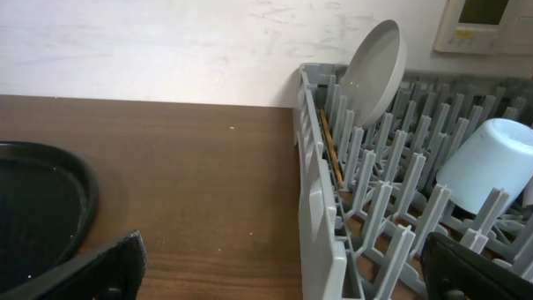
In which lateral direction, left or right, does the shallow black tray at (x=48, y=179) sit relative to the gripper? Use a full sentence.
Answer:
Measured against the claw, the shallow black tray lies left.
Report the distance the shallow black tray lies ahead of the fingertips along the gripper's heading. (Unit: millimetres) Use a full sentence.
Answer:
Depth-wise, along the approach, the shallow black tray lies in front of the fingers by 240 mm.
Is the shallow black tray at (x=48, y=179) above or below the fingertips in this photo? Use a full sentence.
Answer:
In the photo, the shallow black tray at (x=48, y=179) is above the fingertips.
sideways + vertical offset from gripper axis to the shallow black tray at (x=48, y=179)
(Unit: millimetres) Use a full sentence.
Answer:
The alignment correction needed for the shallow black tray at (x=48, y=179) in the tool frame is 303 mm to the left and 128 mm down.
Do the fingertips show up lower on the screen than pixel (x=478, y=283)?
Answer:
No.
